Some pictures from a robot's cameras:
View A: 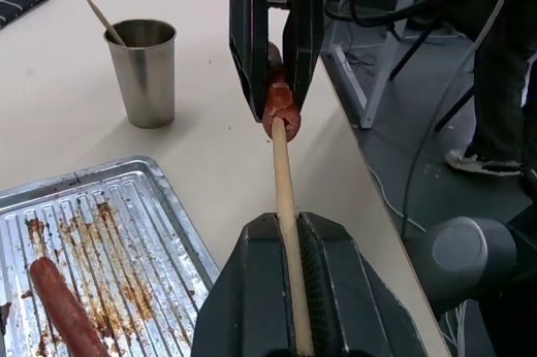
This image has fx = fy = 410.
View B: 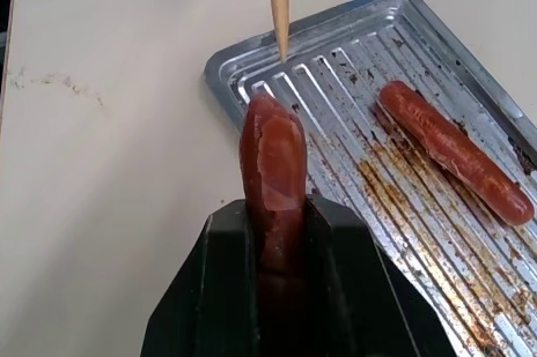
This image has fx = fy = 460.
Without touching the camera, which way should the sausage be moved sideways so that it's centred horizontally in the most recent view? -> Left.
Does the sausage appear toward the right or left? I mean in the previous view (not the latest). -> Left.
